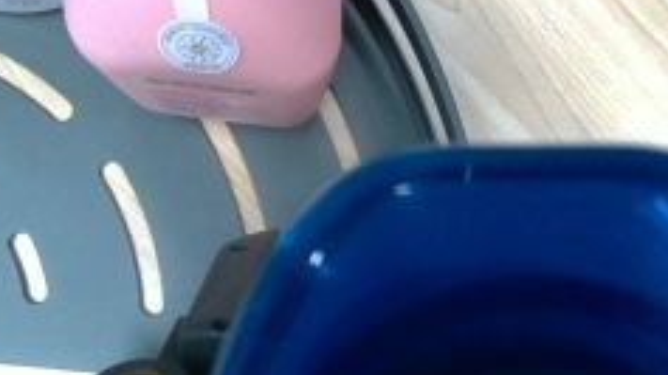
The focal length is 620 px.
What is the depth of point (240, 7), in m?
0.13
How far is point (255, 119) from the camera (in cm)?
19.7
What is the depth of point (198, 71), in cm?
14.4
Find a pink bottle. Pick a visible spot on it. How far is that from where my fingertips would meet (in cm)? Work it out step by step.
Where the fingertips would meet: at (374, 291), depth: about 11.2 cm
Pink bottle: at (204, 1), depth: about 12.3 cm
Forward = object depth - fingertip depth = 12.3 - 11.2 = 1.1 cm
Right of the fingertips: about -3.3 cm
Down from the fingertips: about -5.8 cm
Total distance = sqrt(forward^2 + right^2 + down^2) = sqrt(1.1^2 + (-3.3)^2 + (-5.8)^2) = 6.8 cm
